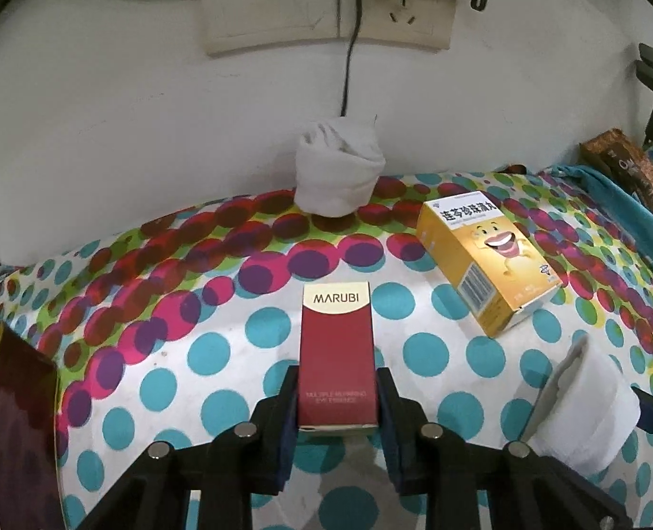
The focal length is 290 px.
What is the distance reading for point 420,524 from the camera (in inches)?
3.18

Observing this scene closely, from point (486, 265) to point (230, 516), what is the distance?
14.9 centimetres

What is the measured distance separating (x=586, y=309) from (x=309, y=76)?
10.06 inches

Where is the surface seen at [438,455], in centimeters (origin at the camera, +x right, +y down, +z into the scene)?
(2.9, 4.9, 6.0)

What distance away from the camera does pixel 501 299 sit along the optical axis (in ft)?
0.407

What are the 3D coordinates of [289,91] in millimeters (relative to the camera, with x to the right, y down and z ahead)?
(-26, -122, 177)

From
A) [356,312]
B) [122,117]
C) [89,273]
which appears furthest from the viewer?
[89,273]

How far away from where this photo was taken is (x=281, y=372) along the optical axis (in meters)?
0.131

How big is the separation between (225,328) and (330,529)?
0.369ft

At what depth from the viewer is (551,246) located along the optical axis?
0.614ft

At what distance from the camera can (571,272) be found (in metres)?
0.169

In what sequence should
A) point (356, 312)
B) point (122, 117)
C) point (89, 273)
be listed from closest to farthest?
point (356, 312), point (122, 117), point (89, 273)

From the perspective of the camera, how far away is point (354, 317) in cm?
11.5

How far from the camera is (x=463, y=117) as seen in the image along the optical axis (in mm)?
214

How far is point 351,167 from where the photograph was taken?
0.567ft

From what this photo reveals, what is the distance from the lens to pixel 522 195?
0.767 feet

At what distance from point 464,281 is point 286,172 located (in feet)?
0.513

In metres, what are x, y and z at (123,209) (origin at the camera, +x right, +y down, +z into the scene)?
(-0.170, -0.051, 0.201)

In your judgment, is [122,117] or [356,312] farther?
[122,117]

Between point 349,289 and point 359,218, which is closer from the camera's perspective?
point 349,289

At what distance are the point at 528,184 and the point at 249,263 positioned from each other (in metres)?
0.284

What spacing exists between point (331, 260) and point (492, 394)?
0.392 ft

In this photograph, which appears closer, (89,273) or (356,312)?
(356,312)
